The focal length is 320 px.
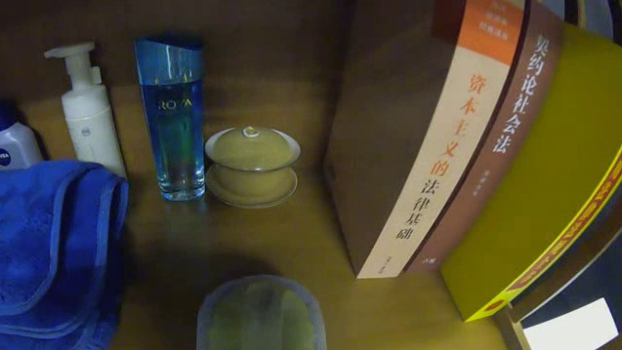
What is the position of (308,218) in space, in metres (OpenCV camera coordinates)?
(-0.003, 0.048, 0.306)

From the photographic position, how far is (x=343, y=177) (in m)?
0.31

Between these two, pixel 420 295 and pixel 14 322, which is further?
pixel 420 295

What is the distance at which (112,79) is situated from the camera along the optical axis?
253 millimetres

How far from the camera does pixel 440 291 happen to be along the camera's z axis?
0.830 feet

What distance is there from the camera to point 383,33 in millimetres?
218

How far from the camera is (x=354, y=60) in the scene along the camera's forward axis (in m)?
0.28

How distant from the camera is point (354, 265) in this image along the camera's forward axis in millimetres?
257

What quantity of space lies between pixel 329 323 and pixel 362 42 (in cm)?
26.4

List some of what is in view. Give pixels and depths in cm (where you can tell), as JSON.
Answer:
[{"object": "white pump bottle", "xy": [88, 112], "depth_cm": 23.5}, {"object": "wooden countertop", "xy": [405, 341], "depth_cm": 20.5}, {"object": "tall blue glass bottle", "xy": [171, 117]}, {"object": "clear glass cup", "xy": [261, 331]}, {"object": "folded blue towel", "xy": [29, 258], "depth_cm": 13.1}, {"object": "saucer", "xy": [255, 197], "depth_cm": 29.1}]

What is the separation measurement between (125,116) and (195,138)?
0.09 meters

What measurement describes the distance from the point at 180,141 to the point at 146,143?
0.07 metres

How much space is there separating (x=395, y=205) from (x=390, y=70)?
10.8 centimetres

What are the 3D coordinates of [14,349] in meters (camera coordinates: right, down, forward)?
(-0.180, 0.112, 0.100)

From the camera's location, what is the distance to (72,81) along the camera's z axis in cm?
21.7

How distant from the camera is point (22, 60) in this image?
0.660 feet

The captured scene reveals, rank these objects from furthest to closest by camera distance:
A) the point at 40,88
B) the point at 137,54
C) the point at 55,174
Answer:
the point at 40,88 > the point at 137,54 > the point at 55,174

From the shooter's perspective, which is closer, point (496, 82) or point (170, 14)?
point (496, 82)
